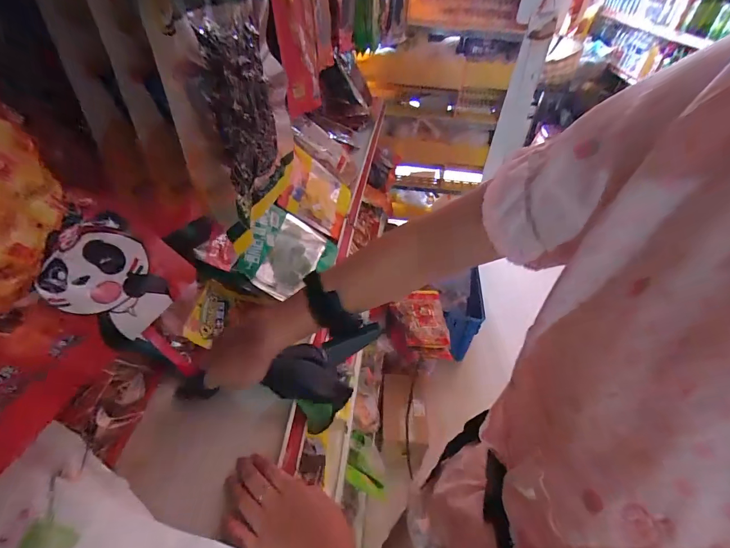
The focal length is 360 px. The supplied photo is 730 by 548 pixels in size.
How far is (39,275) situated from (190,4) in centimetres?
16.4

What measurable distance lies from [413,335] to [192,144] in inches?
42.29

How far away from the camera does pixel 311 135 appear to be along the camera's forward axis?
85.9 centimetres

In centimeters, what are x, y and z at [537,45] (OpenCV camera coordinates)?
(64.6, -85.2, 134.2)

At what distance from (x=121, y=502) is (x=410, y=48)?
5.188 feet

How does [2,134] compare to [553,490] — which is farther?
[553,490]

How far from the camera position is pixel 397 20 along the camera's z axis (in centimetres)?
133.5

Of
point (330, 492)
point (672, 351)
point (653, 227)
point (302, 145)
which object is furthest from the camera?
point (302, 145)

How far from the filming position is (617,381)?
201mm

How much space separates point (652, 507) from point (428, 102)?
1.67 m

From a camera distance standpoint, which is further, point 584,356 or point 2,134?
point 584,356

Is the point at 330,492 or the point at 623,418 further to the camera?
the point at 330,492

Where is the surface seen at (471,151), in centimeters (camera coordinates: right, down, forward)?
(49.6, -57.0, 167.2)

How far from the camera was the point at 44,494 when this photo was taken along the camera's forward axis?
292 millimetres

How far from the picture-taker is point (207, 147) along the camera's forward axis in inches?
9.77

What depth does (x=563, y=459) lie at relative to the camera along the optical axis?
223 mm

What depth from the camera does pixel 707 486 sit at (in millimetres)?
156

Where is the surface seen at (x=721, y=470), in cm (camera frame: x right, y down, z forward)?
(15.2, 8.3, 15.2)

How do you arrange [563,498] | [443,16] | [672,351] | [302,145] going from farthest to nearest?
[443,16], [302,145], [563,498], [672,351]

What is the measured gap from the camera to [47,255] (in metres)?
0.18

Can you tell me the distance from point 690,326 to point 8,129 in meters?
0.33

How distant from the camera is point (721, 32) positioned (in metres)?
1.69

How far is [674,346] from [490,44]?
1553mm
